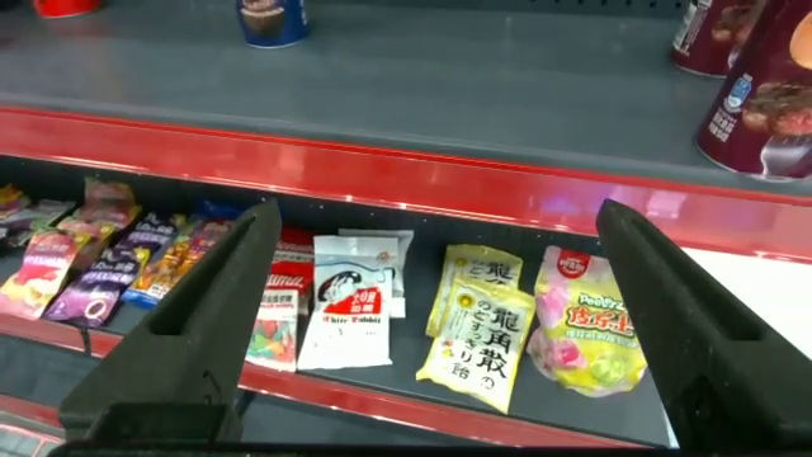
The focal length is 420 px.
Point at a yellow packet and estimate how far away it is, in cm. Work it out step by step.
Location: (475, 354)
Opposite edges: (442, 325), (520, 355)
Apparent size = √((520 − 442)² + (355 − 325)²) = 84 px
Actual size ≈ 12.1 cm
Distance = focal length × actual size ÷ apparent size = 420 × 12.1 ÷ 84 = 60.5 cm
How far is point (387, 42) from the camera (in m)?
0.422
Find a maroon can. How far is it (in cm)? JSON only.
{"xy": [714, 31], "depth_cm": 33.4}
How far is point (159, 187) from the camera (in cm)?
85.2
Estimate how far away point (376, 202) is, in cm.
28.7
